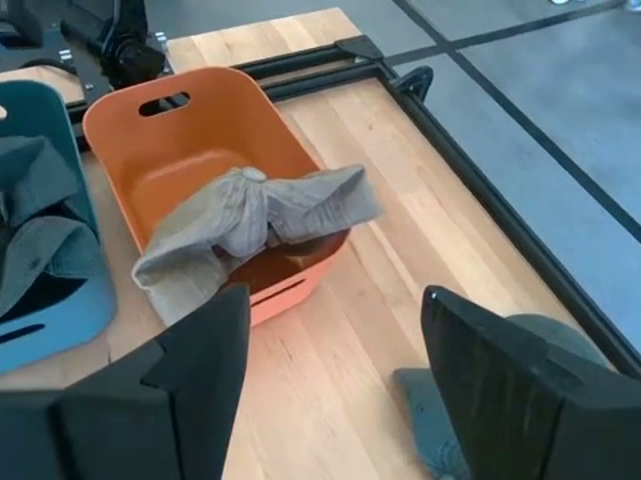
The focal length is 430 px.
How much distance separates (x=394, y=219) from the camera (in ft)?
1.826

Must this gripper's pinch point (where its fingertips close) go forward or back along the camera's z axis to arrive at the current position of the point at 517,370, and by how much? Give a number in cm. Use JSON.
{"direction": "back", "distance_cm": 3.9}

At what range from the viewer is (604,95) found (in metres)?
2.180

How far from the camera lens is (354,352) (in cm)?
45.9

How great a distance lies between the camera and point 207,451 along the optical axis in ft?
0.241

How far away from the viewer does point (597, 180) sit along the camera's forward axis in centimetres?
186.6

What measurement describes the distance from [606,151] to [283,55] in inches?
72.87

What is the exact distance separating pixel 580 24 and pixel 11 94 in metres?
2.939

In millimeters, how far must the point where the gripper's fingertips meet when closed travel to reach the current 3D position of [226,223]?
195

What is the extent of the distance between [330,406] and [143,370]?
39.2 cm

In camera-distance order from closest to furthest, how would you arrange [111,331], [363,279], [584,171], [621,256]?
[111,331], [363,279], [621,256], [584,171]

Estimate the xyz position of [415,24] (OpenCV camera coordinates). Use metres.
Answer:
(0.505, -1.150, 2.337)

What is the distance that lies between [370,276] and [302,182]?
23.4 centimetres

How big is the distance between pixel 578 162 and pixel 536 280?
1.665m

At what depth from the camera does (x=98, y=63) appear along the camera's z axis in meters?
0.474

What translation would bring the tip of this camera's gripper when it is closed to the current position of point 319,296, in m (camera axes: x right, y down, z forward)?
(-0.007, 0.045, 0.378)

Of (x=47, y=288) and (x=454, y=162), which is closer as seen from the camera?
(x=47, y=288)

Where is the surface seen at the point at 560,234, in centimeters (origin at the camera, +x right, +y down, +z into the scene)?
(90.4, -2.3, 168.8)

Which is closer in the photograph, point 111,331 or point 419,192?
point 111,331

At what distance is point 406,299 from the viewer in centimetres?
49.9

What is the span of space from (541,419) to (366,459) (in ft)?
1.256

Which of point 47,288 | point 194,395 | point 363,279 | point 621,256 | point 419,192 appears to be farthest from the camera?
point 621,256

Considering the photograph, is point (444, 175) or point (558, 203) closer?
point (444, 175)

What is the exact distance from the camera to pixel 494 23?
242.3 centimetres

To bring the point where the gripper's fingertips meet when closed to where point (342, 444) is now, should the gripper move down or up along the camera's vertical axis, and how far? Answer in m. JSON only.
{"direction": "down", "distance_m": 0.174}

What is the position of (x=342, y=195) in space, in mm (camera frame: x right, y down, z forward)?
(17, -36, 354)

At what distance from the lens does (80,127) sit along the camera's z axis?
0.539 m
